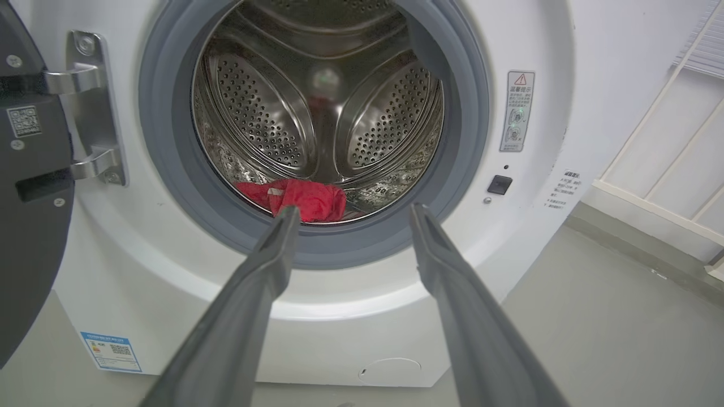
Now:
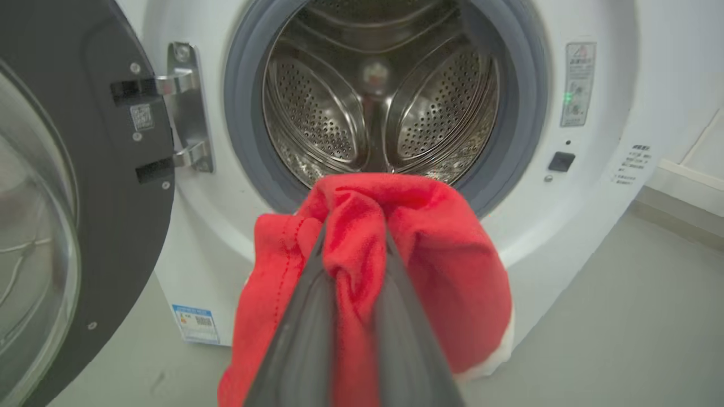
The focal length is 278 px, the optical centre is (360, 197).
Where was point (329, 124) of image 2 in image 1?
[276, 129]
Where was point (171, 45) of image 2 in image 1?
[71, 34]
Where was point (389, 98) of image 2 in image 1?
[340, 106]
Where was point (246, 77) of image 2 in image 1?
[165, 77]
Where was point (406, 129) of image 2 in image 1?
[357, 138]
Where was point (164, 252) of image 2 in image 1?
[67, 274]
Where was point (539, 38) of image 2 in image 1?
[482, 63]
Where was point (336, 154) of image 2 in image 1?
[283, 160]
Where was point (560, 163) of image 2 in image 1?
[498, 186]
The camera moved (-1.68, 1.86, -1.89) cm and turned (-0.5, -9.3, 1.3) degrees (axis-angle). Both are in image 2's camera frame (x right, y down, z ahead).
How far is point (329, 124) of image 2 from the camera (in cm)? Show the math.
Match in image 1: (276, 129)
Lens distortion: small
With the camera's turn undone = (276, 129) rotated by (0.5, 9.3, -1.3) degrees = (322, 130)
Shift in x = 322 - 329 = -7 px, too small to triangulate
Depth by eye ≈ 70.9 cm
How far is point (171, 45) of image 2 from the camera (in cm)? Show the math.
Match in image 1: (71, 34)
Lens distortion: too large to triangulate
Depth by eye ≈ 26.2 cm
